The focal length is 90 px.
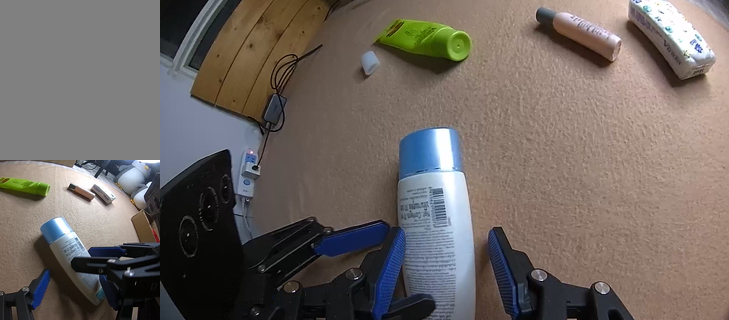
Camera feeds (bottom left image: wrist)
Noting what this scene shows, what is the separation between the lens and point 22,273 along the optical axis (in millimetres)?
100

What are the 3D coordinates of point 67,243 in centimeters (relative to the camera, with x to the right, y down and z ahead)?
(-1.5, 0.4, 11.3)

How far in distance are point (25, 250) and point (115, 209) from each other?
282 mm

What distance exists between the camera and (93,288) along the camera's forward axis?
11.2cm

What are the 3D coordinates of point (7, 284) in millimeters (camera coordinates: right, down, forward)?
(-93, 56, 82)

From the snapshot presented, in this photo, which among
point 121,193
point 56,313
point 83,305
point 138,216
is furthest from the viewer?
point 121,193

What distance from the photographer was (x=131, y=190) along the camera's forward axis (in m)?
0.44

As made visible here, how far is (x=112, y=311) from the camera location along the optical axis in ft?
0.44

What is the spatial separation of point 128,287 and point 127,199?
1.652 ft

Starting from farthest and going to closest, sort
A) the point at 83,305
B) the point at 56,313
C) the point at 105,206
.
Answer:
the point at 105,206 → the point at 83,305 → the point at 56,313

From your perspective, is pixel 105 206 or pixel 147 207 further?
pixel 147 207

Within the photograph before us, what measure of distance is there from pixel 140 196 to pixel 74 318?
57.5cm

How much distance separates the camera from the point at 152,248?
0.10 m

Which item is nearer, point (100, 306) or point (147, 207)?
point (100, 306)

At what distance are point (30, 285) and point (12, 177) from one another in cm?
25.2

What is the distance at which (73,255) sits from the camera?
0.11 metres

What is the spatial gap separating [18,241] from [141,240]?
35.3 centimetres

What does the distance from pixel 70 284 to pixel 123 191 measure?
57.8cm

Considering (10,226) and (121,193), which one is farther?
(121,193)

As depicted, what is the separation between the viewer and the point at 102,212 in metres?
0.23

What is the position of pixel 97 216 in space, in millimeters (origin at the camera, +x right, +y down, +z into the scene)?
(43, -56, 218)

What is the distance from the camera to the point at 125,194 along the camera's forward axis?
18.07 inches

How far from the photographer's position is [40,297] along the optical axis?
0.07 m
